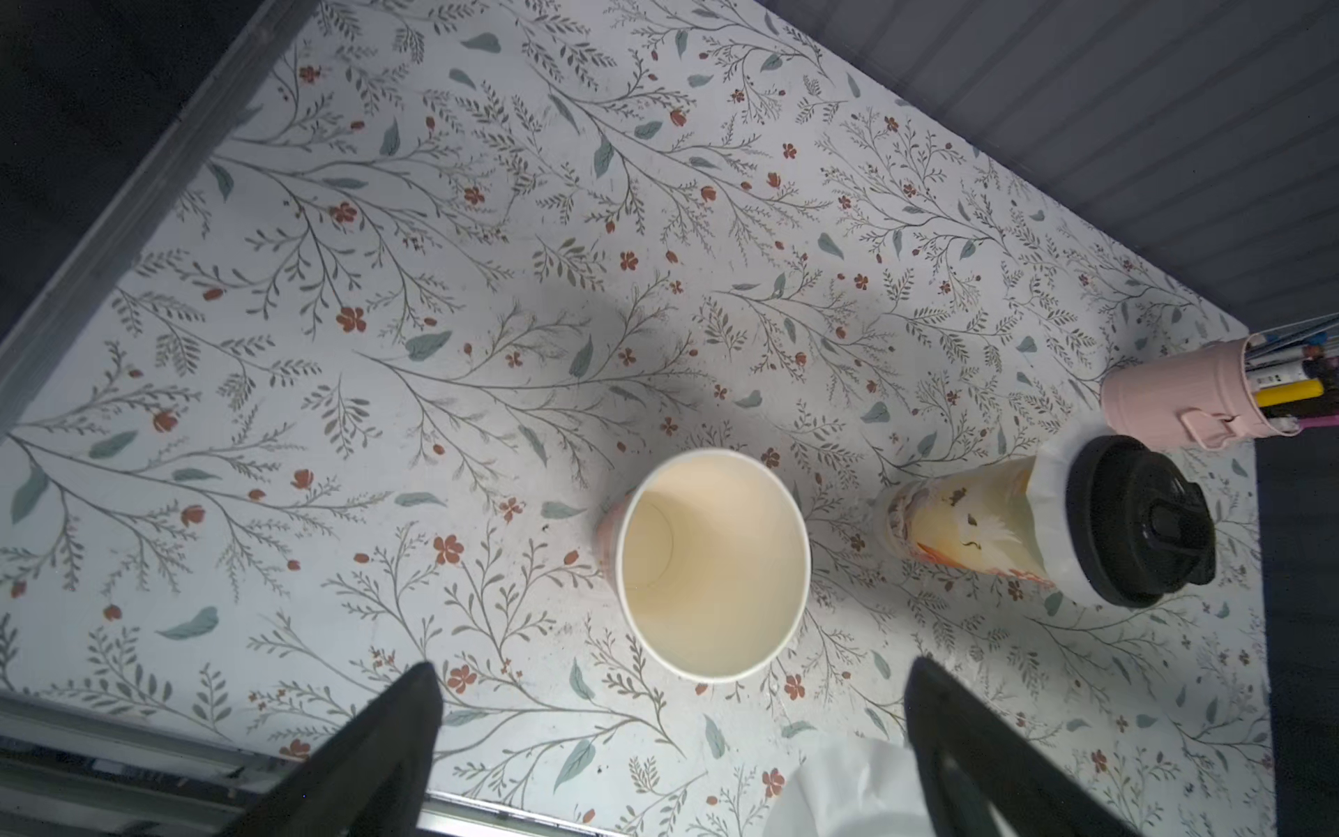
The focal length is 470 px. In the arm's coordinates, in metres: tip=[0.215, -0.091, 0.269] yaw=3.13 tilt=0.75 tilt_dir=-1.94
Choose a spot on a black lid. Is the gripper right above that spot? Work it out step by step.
Black lid: pixel (1141, 524)
Spot straight below the gripper: (556, 577)
Gap right in the image ≈ 0.281 m
Gap up in the image ≈ 0.030 m
Image right, in the arm's axes = (cos(yaw), sin(yaw)) = (cos(3.13), sin(3.13)) = (-1.000, 0.012)
Image up, in the arm's axes = (-sin(yaw), cos(yaw)) = (-0.012, -1.000)
Move = gap right × image right + gap up × image up = 0.281 × (-1.000, 0.012) + 0.030 × (-0.012, -1.000) = (-0.281, -0.027) m
Target = tip + move = (0.215, -0.091) + (-0.281, -0.027) = (-0.066, -0.118) m
Distance to move = √((-0.281)² + (-0.027)²) = 0.282 m
Lined up (within 0.02 m)? 0.282 ≥ 0.02, so no
